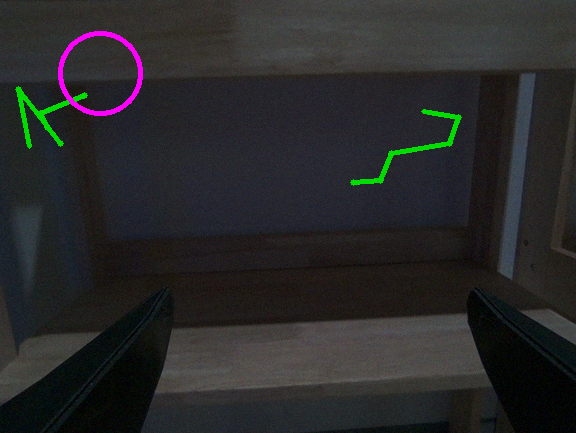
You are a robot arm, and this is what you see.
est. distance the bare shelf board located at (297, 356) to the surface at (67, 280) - 40 cm.
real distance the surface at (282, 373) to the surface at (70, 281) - 40 cm.
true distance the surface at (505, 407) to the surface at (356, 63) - 23 cm.
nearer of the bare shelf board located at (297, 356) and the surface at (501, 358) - The surface at (501, 358).
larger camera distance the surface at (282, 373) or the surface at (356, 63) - The surface at (282, 373).
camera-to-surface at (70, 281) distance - 56 cm.
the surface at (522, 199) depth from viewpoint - 57 cm.
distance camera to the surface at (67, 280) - 56 cm.
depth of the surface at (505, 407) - 9 cm.
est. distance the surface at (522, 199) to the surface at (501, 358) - 59 cm.
